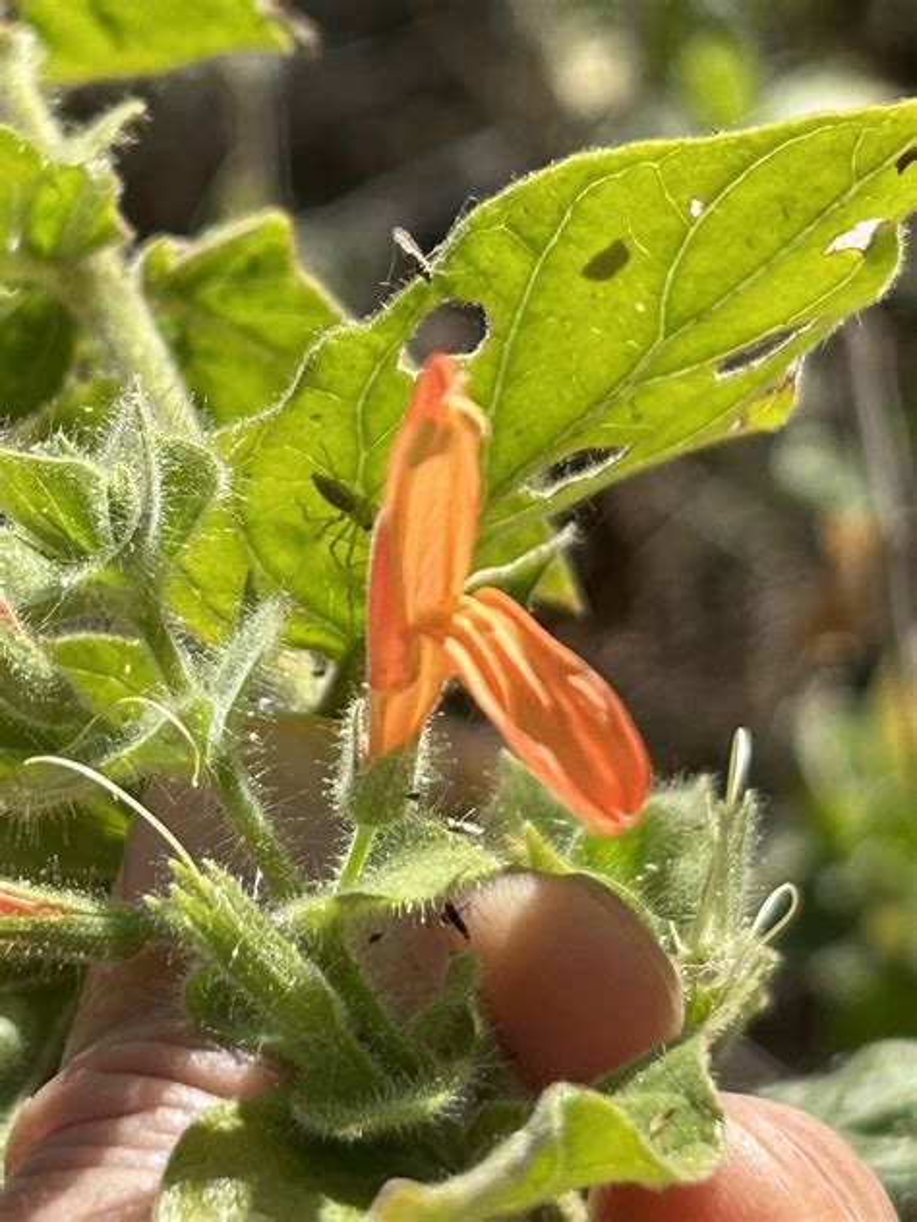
depth of the sunlit leaf at x=581, y=1147
Report lengths in cm. No need to be exact.
18 centimeters
Using depth, how far is the green leaf at x=337, y=453 from the sunlit leaf at x=581, y=1147, in cm? No need to be exact.
7 centimeters
How much more distant than the flower petal at x=422, y=550 is point x=527, y=1029, in cm? No need to be exact.
4 centimeters
how far away is the green leaf at x=337, y=453 from the camera in this shot
Report lengths in cm. No need to be exact.
23 centimeters
So how far away from us is point x=324, y=501 in this picture, in cm? No need to be exact.
23 centimeters
Checking: how far is point x=714, y=414 from my camera right now, in cm? No need to be exact.
24 centimeters
From the camera, how far is point x=621, y=349, in cm? No need to be exact.
23 centimeters
I need the actual distance from the flower petal at x=422, y=550 to point x=714, y=414, not the on-screen one. Report lengths in cm. No need to be exact.
5 centimeters
